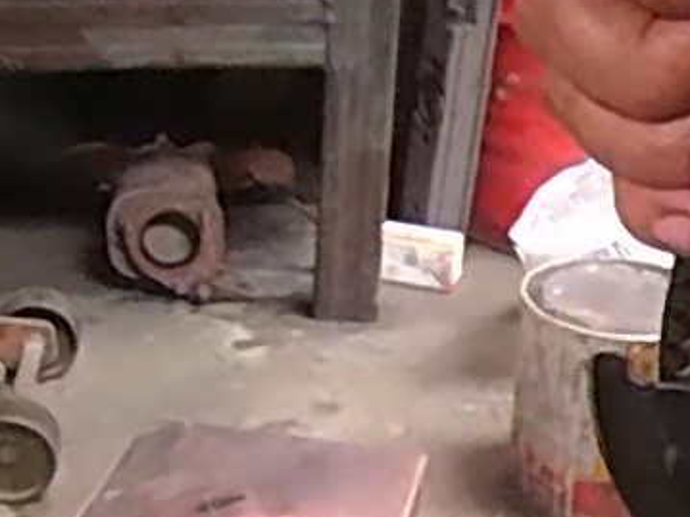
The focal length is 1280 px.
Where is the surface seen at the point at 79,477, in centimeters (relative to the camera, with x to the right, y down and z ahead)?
(-24.4, 20.2, 116.6)

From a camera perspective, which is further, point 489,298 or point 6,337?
point 489,298

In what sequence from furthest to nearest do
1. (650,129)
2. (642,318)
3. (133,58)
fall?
1. (133,58)
2. (642,318)
3. (650,129)

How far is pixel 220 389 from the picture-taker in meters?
1.35

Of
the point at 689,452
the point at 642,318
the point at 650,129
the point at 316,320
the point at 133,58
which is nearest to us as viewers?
the point at 650,129

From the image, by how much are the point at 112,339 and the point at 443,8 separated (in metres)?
0.54

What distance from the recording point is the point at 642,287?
112.9cm

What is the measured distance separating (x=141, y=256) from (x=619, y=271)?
0.59m

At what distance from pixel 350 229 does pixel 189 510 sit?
21.55 inches

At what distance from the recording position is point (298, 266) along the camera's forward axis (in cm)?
164.8

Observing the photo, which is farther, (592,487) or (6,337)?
(6,337)

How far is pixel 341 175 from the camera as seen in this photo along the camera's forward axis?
135.7 cm

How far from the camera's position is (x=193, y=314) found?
1.49 meters

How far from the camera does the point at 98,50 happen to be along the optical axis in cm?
127.2

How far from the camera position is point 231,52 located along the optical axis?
1308 millimetres

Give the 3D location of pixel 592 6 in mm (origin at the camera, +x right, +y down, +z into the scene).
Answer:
(47, -48, 247)

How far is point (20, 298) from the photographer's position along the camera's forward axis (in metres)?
1.33

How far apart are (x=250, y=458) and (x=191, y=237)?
0.53 meters

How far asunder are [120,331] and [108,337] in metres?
0.02

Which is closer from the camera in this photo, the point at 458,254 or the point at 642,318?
the point at 642,318

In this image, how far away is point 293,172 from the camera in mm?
1761

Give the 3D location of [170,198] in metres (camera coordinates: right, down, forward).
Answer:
(-0.201, -0.068, 1.462)

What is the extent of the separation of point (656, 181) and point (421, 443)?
102.7 centimetres
